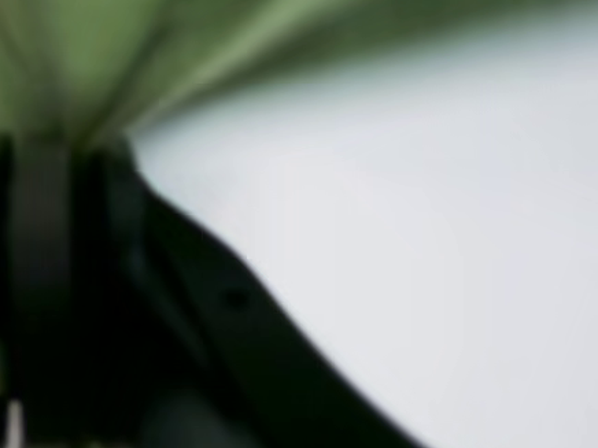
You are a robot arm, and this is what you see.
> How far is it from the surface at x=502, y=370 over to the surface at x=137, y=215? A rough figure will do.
8 cm
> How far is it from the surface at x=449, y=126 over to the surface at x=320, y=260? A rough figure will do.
3 cm
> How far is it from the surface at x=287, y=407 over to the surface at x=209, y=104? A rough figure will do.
9 cm
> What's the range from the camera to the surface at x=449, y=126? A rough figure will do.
15 cm
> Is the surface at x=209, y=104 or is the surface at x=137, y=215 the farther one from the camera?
the surface at x=209, y=104
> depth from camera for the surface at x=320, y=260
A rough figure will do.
15 cm
